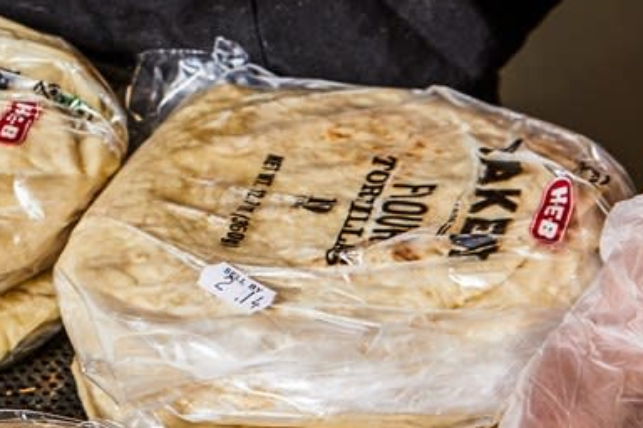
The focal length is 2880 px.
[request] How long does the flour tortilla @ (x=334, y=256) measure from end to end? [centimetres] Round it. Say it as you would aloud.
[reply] seventeen centimetres
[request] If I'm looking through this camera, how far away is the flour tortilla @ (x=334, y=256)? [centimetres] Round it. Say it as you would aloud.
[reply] eighty-six centimetres
